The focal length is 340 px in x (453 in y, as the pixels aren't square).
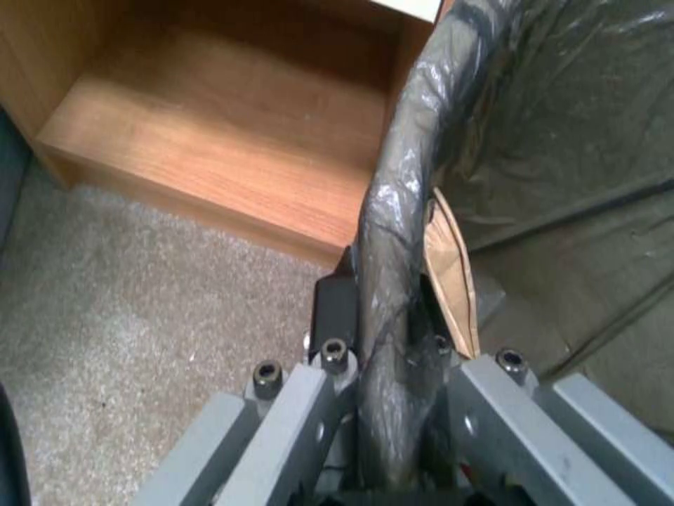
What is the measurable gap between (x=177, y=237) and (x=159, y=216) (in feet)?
0.103

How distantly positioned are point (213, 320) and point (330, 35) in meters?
0.346

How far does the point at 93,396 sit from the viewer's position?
0.330 meters

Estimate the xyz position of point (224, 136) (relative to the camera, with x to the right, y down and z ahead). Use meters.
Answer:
(-0.131, -0.105, 0.401)

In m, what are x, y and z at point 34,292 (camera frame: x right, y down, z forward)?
(-0.316, 0.029, 0.356)

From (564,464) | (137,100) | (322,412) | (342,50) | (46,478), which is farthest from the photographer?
(342,50)

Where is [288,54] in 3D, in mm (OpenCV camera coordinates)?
(-66, -207, 470)

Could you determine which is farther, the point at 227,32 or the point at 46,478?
the point at 227,32

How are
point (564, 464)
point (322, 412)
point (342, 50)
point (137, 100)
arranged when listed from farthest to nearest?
point (342, 50)
point (137, 100)
point (322, 412)
point (564, 464)

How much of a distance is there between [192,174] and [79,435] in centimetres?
21.7

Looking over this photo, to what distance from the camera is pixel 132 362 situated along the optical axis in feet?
1.141

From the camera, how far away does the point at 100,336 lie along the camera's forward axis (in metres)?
0.352

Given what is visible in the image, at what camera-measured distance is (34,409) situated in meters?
0.318

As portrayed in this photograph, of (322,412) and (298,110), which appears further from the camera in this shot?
(298,110)

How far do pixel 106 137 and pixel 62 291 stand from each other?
0.434 feet

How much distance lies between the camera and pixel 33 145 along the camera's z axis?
0.363 m

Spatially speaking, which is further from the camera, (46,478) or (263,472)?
(46,478)

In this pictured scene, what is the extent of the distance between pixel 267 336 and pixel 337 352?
0.290 meters

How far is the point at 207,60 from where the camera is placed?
0.437 meters

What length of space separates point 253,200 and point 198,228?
0.286 ft

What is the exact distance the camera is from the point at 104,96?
0.389 metres

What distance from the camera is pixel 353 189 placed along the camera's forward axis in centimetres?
40.8

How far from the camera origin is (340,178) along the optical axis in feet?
1.347
